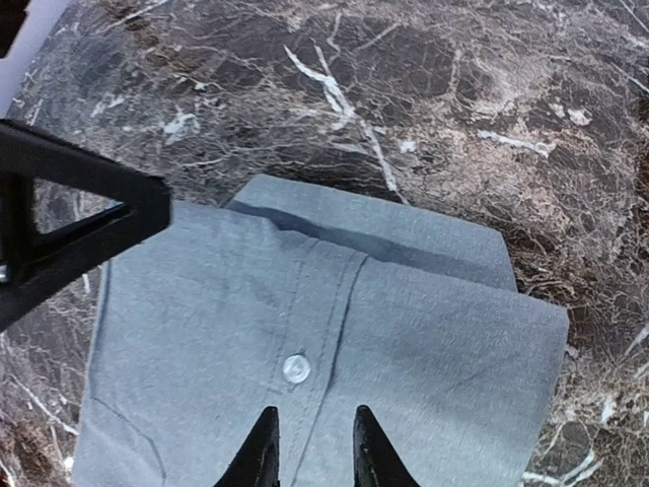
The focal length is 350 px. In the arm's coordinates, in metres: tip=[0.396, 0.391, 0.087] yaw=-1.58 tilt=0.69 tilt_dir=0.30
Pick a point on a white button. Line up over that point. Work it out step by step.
White button: pixel (296, 369)
Where the gripper would land: (342, 390)
Error right in the image ≈ -0.019 m
Error up in the image ≈ 0.009 m
Image right, in the arm's axes = (cos(yaw), sin(yaw)) = (cos(-1.58), sin(-1.58)) = (-0.009, -1.000)
Image up, in the arm's axes = (-sin(yaw), cos(yaw)) = (1.000, -0.009)
Move = error right × image right + error up × image up = -0.019 × (-0.009, -1.000) + 0.009 × (1.000, -0.009) = (0.009, 0.019) m
New position = tip + move = (0.396, 0.391) + (0.009, 0.019) = (0.405, 0.410) m
Length of the move = √(0.009² + 0.019²) = 0.021 m
Already lined up (within 0.02 m)? 0.021 ≥ 0.02, so no
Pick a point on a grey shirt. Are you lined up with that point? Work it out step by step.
Grey shirt: pixel (269, 279)
Where the gripper would land: (342, 390)
Error right in the image ≈ -0.032 m
Error up in the image ≈ 0.048 m
Image right, in the arm's axes = (cos(yaw), sin(yaw)) = (cos(-1.58), sin(-1.58)) = (-0.009, -1.000)
Image up, in the arm's axes = (-sin(yaw), cos(yaw)) = (1.000, -0.009)
Move = error right × image right + error up × image up = -0.032 × (-0.009, -1.000) + 0.048 × (1.000, -0.009) = (0.048, 0.032) m
New position = tip + move = (0.396, 0.391) + (0.048, 0.032) = (0.444, 0.423) m
Length of the move = √(0.048² + 0.032²) = 0.058 m
Lined up (within 0.02 m)? 0.058 ≥ 0.02, so no
